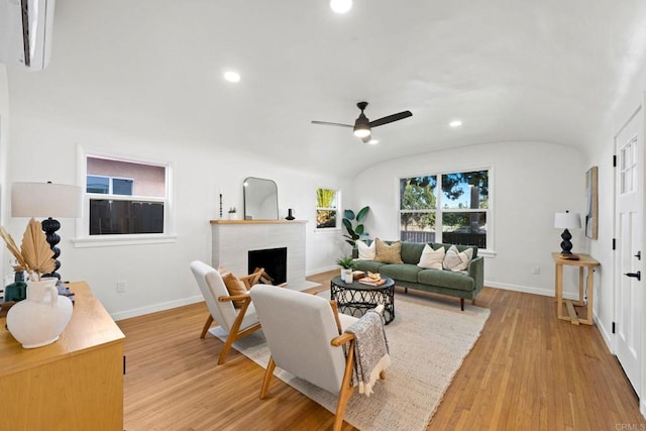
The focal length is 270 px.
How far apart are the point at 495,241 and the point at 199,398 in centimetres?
529

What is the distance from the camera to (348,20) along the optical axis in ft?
6.55

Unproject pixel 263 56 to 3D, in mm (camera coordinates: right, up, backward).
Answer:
(-523, 1413, -2414)

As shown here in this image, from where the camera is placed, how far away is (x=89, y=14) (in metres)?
1.92

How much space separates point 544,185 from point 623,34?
3.49 meters

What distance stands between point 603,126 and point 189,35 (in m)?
4.43

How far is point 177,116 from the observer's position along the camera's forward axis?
338 cm

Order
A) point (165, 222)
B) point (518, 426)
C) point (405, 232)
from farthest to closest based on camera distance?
point (405, 232) → point (165, 222) → point (518, 426)

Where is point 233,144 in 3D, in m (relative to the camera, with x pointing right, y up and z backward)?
(-1.41, 1.11, -4.30)

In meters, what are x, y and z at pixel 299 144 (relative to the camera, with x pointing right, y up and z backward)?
(-0.42, 1.24, -4.79)

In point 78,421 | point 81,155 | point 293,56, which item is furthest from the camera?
point 81,155

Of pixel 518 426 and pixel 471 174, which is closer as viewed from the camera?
pixel 518 426

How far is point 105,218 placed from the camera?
3473 millimetres

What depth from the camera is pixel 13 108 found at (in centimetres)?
273

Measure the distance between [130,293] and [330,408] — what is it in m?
3.04

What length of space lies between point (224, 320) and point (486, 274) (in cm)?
484

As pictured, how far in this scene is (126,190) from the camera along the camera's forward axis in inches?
144

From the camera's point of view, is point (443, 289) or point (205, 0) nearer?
point (205, 0)

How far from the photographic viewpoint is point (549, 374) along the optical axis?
2.31 meters

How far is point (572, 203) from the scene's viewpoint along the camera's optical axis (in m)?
4.48

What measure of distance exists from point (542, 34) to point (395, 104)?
5.14 feet

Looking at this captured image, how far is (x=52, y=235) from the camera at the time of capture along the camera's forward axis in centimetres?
243

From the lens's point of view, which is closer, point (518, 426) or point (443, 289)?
point (518, 426)
